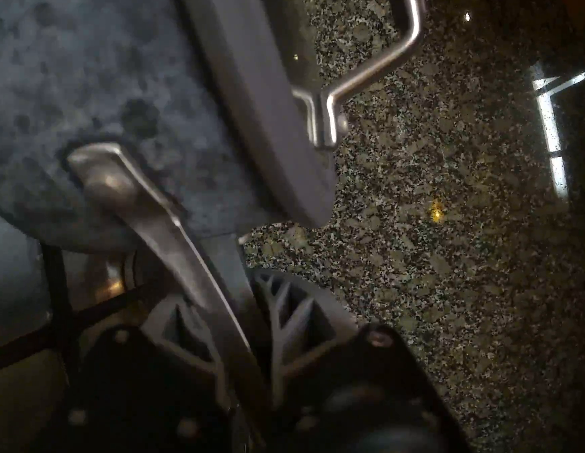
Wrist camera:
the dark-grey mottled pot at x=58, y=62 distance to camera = 5.4 centimeters
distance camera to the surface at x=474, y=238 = 37.4 centimeters
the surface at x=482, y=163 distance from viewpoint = 36.2 centimeters
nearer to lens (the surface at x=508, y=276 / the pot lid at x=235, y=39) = The pot lid at x=235, y=39
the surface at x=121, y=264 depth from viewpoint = 18.3 centimeters
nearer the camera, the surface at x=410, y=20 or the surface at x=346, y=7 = The surface at x=410, y=20
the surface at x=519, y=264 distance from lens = 36.7 centimeters
